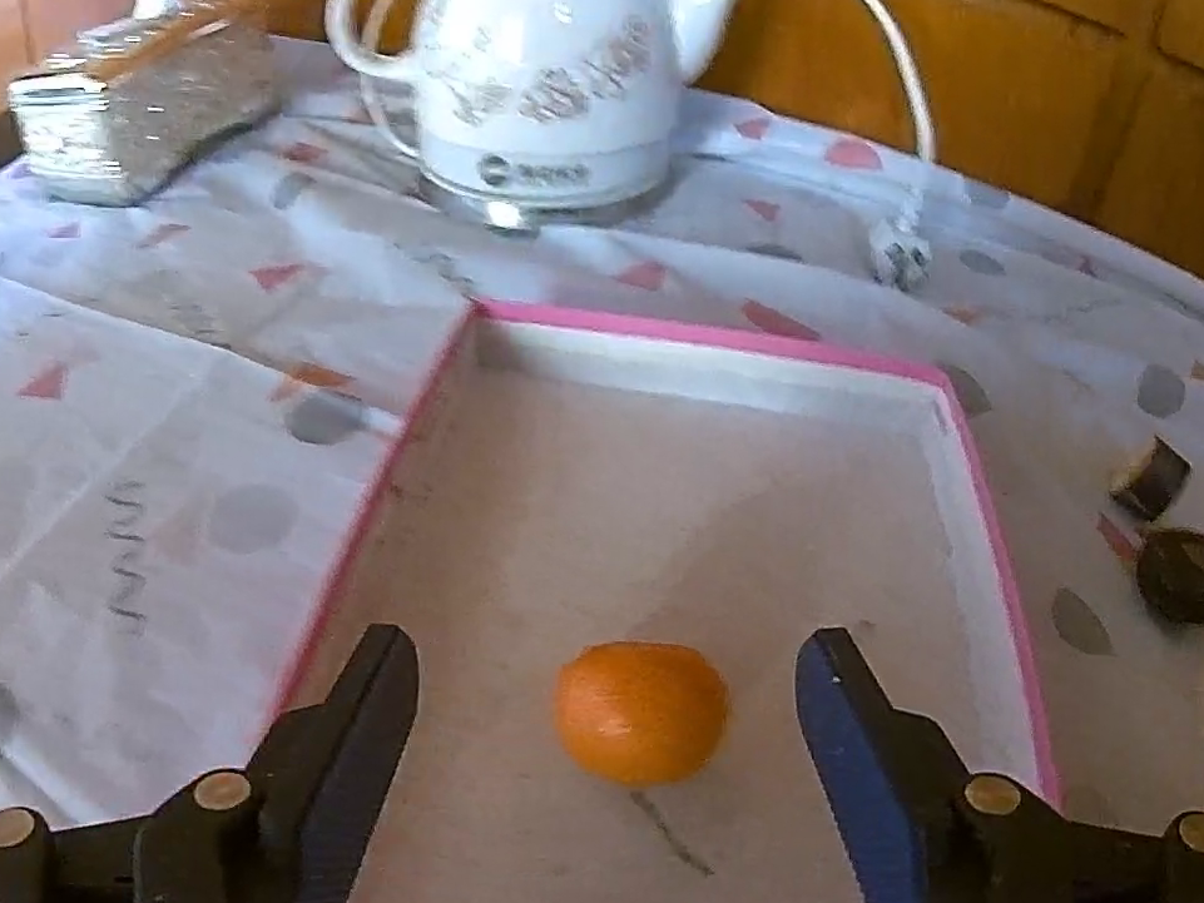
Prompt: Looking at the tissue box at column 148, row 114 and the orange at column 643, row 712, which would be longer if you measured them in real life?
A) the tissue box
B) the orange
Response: A

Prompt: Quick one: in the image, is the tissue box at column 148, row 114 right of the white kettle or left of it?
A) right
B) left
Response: B

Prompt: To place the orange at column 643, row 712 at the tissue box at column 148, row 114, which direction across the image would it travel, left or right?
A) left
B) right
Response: A

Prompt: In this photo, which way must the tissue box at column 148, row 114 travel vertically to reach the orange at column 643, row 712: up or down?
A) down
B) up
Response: A

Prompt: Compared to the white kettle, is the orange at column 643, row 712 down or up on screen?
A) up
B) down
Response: B

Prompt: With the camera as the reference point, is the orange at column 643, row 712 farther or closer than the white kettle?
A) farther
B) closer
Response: B

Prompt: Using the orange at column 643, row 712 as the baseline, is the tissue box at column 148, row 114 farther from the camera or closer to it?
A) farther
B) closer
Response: A

